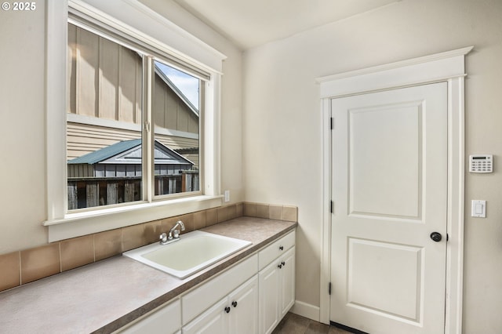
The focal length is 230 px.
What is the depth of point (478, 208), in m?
1.578
